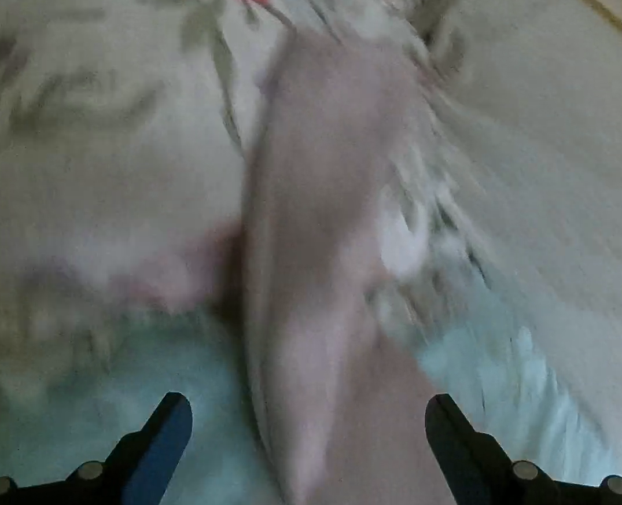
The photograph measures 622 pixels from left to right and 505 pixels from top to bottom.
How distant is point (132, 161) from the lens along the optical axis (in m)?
0.130

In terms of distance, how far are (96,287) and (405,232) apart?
0.212 meters

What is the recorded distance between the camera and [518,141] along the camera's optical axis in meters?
0.330

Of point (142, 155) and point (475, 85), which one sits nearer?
point (142, 155)

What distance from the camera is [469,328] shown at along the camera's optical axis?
306 millimetres

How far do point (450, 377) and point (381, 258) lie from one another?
113mm

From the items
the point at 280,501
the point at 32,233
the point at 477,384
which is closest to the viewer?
the point at 32,233

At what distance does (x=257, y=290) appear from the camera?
0.174 metres

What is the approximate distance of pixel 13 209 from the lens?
0.337 ft

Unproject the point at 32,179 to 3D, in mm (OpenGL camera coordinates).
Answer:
(-105, 32, -105)

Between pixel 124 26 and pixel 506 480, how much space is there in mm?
189

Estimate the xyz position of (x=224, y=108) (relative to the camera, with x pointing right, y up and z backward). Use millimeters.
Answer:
(-39, 67, -152)

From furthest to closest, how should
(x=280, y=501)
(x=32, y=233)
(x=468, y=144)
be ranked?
(x=468, y=144) → (x=280, y=501) → (x=32, y=233)

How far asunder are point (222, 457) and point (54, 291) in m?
0.115

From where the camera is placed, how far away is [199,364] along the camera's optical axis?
7.11 inches

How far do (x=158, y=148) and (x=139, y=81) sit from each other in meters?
0.031

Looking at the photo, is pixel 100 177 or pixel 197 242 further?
pixel 197 242

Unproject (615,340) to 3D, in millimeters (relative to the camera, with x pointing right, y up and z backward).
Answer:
(357, -86, -296)

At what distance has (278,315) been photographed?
172 mm

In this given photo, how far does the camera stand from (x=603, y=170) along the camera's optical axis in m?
0.277

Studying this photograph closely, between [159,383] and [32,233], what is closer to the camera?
[32,233]

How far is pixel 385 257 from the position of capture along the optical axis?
0.874ft

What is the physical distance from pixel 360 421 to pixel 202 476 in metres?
0.105
